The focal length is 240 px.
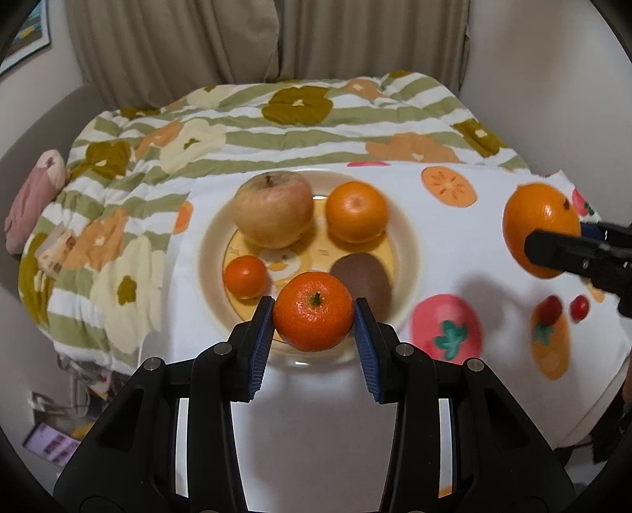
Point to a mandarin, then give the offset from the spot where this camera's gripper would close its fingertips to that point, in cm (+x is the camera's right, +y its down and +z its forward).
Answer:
(313, 311), offset (0.0, -0.5, -3.1)

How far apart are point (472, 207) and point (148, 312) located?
1.968 ft

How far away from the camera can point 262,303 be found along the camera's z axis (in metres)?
0.110

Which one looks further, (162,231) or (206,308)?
(162,231)

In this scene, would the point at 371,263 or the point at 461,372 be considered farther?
the point at 371,263

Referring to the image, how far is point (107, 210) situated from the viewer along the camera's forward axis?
0.556 m

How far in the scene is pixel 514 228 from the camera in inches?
3.95

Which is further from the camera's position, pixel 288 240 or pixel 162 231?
pixel 162 231

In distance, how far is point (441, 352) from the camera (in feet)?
0.557

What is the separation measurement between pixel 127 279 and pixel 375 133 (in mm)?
781

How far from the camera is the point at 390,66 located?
101.7 centimetres

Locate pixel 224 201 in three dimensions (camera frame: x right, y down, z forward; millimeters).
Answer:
(-91, -40, 232)

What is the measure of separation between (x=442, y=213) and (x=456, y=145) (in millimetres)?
548

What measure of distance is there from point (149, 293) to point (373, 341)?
50.9 centimetres

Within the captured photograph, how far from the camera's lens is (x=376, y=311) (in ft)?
0.520

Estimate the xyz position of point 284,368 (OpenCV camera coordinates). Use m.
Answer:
(-0.023, 0.099, 0.170)

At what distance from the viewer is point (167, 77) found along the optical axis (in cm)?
90.8

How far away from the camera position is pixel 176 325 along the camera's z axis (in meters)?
0.186
